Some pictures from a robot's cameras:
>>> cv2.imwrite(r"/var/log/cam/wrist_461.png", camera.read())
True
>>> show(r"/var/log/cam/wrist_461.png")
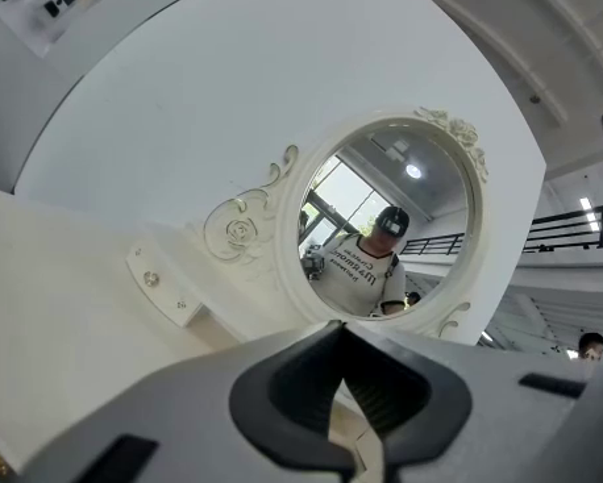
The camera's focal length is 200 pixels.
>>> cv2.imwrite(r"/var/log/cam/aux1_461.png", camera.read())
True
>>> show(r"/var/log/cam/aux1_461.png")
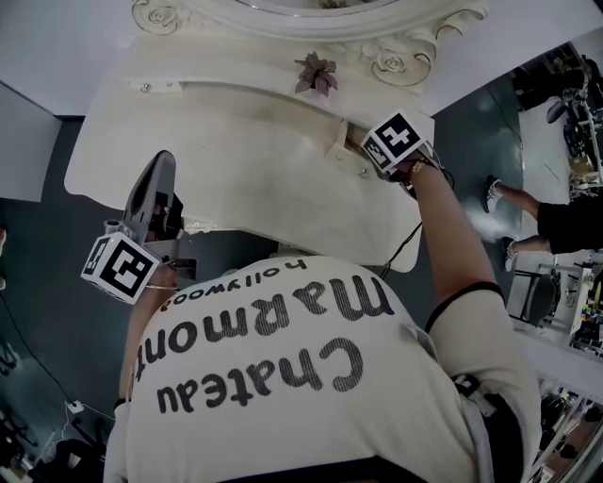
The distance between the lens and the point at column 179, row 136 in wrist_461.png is 45 cm.
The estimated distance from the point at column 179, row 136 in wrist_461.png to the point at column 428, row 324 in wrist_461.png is 79 cm.
